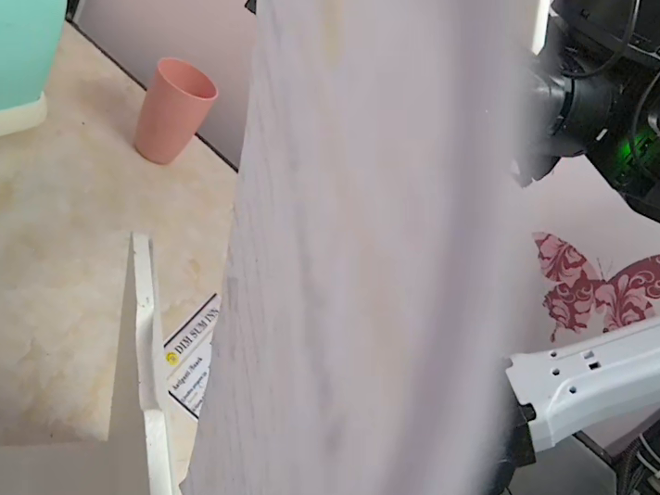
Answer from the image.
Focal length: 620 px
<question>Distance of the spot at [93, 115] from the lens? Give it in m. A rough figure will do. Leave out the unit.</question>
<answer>0.74</answer>
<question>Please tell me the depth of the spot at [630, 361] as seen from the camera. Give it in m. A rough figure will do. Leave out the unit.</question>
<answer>0.52</answer>
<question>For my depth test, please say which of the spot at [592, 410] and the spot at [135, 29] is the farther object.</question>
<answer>spot at [135, 29]</answer>
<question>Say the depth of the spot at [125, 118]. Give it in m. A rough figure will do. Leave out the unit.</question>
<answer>0.78</answer>
